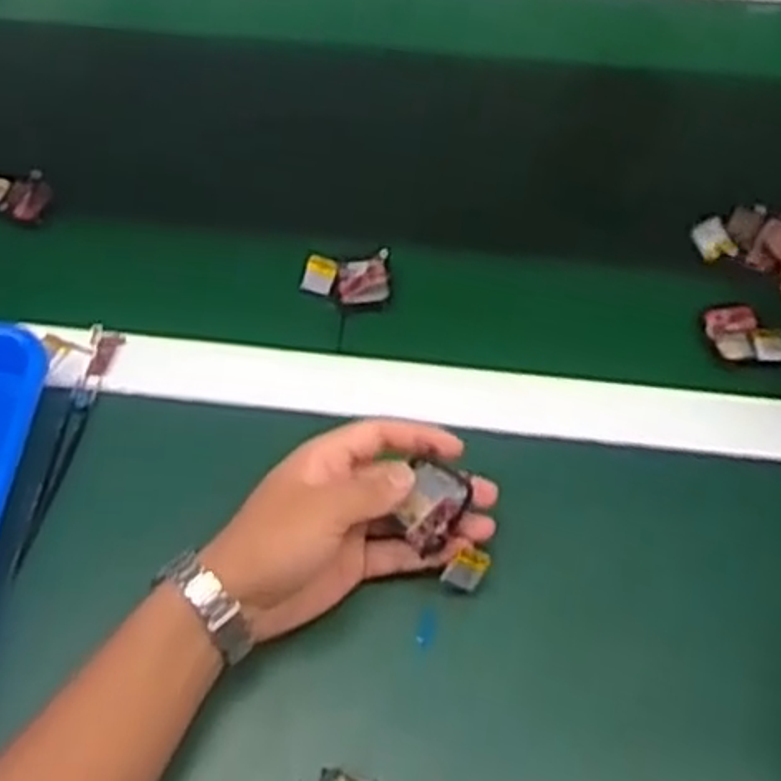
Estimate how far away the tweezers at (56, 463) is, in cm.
61.6
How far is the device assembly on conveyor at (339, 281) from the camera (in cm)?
69.7
